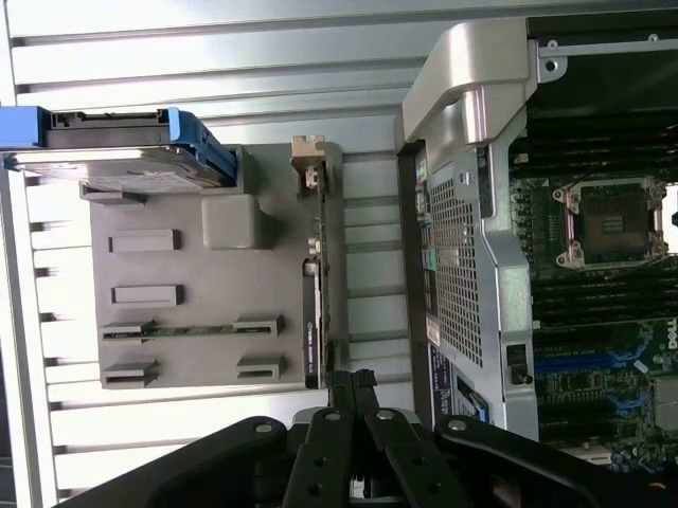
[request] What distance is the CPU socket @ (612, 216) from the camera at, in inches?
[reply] 13.8 in.
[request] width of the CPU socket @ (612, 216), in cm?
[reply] 8.2 cm.
